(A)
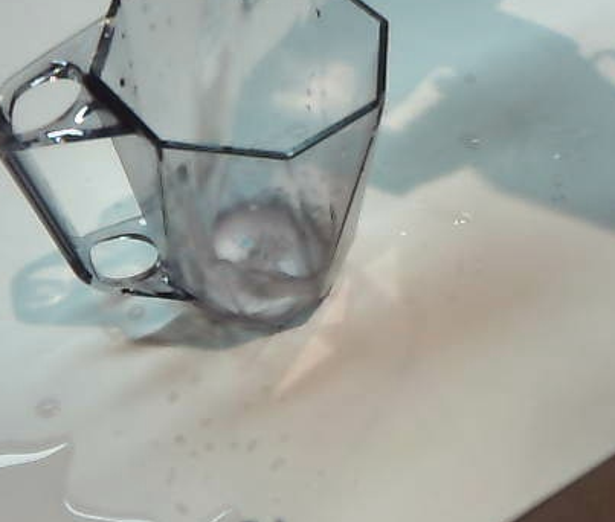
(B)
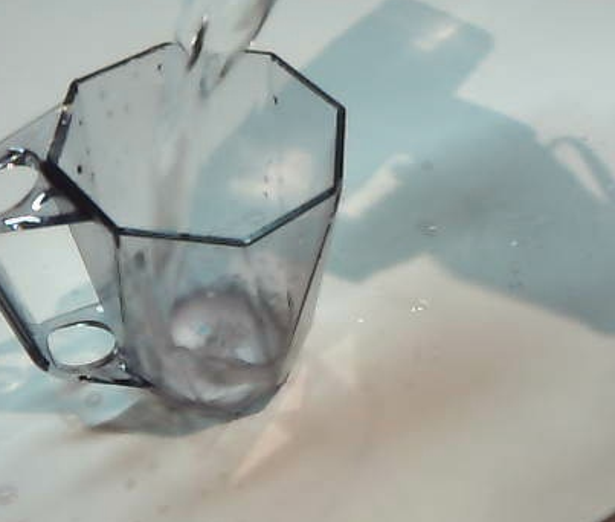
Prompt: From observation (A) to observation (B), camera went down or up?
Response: up

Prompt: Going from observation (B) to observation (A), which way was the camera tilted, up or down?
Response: down

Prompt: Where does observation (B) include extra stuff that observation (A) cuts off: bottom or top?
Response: top

